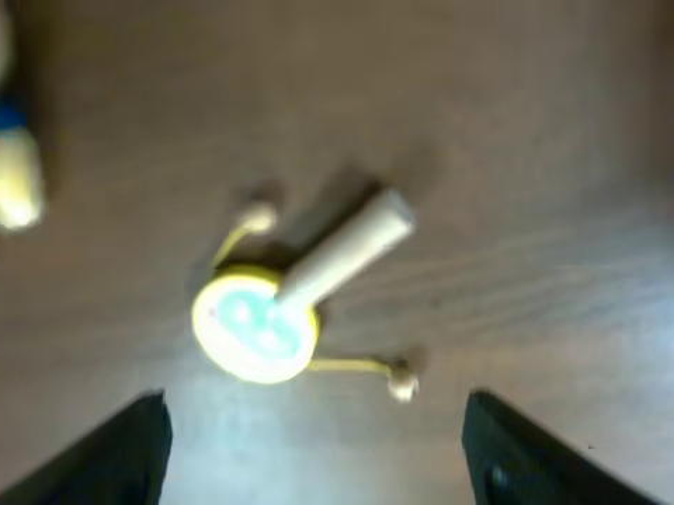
- Report the depth value at pixel 31,97. (Unit: cm) Leave out the unit.
= 17.0
- Along the viewing direction, how far away is pixel 364,404, in cm? Leave out the unit.
= 19.7
- Checking: how far is pixel 179,400 from my camera right now, in cm? Leave out the unit.
= 21.8
- What distance is there between pixel 31,97 and pixel 396,223, in cm? Leave out the unit.
= 14.8
- Which is nearer in depth, pixel 552,104 or pixel 228,477?
= pixel 552,104
